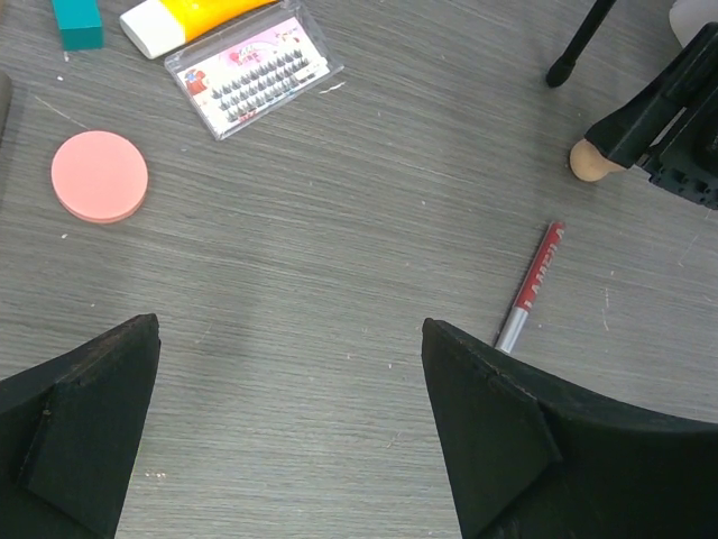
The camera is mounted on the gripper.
Viewed upside down, would the yellow tube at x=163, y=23 look lower in the photo than the pink round compact?
Answer: yes
If the items were listed from top to bottom as they appear in the image, would the pink round compact come before the yellow tube?
Answer: no
Which side edge of the image is the yellow tube close to, left or right?
Answer: left
If you counted objects on each side of the photo's vertical midline, which side's count, right or left, would leave out the yellow tube?
Answer: right
